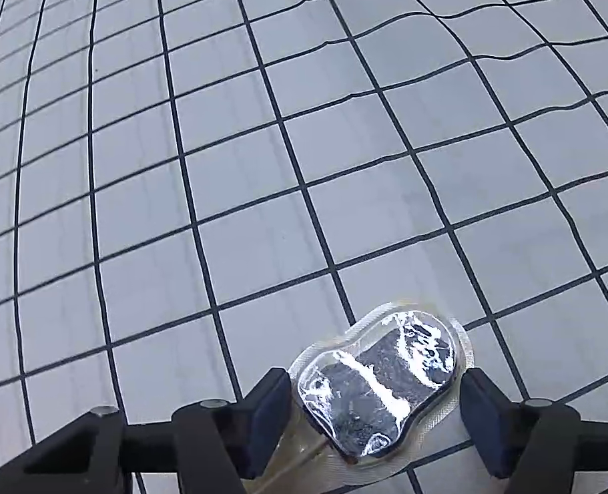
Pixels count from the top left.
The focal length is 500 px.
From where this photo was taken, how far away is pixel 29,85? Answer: Around 266 millimetres.
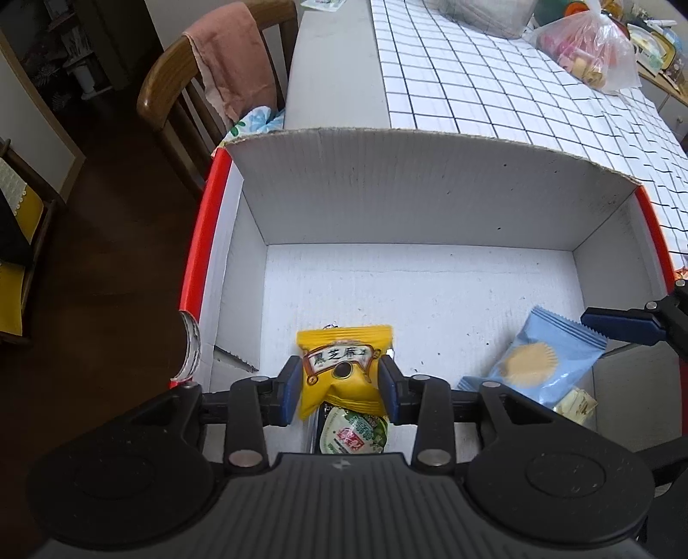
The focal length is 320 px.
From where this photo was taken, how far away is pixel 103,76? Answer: Around 1622 millimetres.
